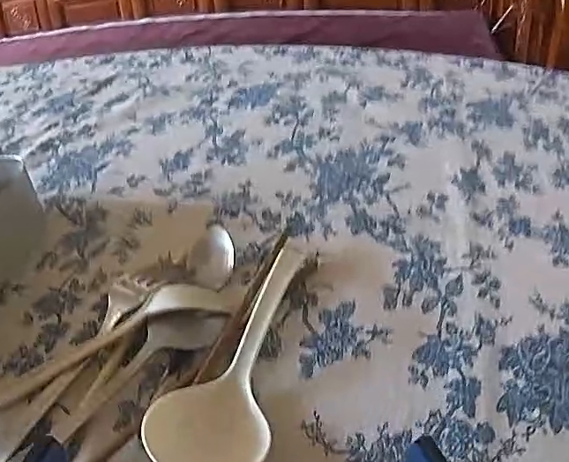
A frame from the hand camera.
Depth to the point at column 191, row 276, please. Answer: about 12.9 in
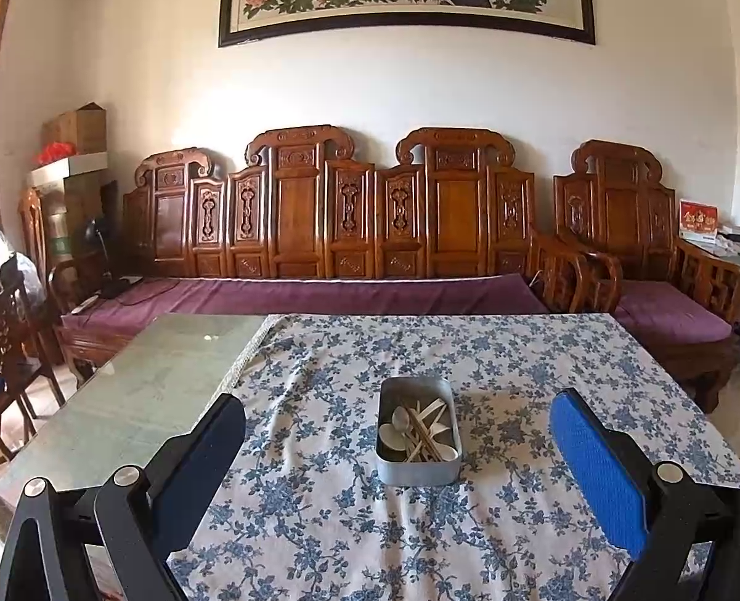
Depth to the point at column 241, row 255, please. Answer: about 67.8 in
